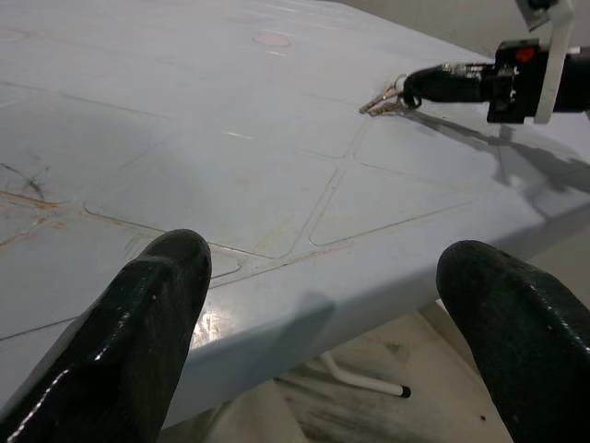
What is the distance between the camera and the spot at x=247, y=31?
I'd say 50.4 cm.
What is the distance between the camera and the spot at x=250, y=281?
I'd say 16.0 cm.
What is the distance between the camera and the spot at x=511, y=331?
I'd say 7.3 cm.
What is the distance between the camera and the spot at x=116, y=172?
I'd say 20.7 cm.
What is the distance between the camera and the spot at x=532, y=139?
I'd say 33.0 cm.
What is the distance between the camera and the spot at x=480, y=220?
I'd say 22.3 cm.
